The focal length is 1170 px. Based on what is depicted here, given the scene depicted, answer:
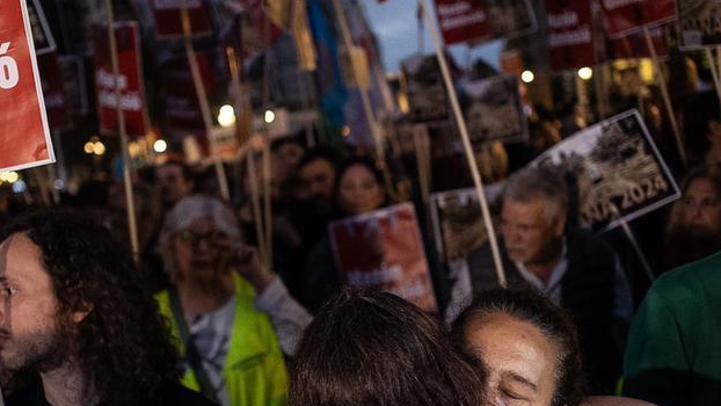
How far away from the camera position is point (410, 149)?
52.9 ft

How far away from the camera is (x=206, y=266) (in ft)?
18.6

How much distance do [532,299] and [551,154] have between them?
416 centimetres

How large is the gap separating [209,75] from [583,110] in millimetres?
5210

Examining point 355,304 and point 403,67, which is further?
point 403,67

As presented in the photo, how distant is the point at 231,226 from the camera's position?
5854 millimetres

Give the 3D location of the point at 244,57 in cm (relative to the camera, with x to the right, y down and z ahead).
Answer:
(-131, -163, 1317)

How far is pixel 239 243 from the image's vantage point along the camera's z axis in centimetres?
584

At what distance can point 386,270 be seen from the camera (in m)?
7.15

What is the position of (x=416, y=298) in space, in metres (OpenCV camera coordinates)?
(0.34, 0.58, 7.17)

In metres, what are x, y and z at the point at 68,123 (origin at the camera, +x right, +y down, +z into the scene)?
(-3.15, -0.86, 12.60)

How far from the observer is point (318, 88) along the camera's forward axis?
50.3ft

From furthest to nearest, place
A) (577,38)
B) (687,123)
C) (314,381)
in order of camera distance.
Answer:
1. (577,38)
2. (687,123)
3. (314,381)

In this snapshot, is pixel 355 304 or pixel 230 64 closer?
pixel 355 304

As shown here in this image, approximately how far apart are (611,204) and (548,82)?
4434 centimetres

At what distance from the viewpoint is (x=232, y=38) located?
1322 cm

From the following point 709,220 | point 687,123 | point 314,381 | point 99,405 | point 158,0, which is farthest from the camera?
point 158,0

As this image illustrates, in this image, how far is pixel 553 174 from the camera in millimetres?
5894

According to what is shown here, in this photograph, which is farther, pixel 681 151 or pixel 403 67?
pixel 403 67

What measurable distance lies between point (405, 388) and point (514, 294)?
24.0 inches

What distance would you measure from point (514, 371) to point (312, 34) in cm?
1328

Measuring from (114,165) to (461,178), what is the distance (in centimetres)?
3843

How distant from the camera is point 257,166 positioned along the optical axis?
68.3 feet
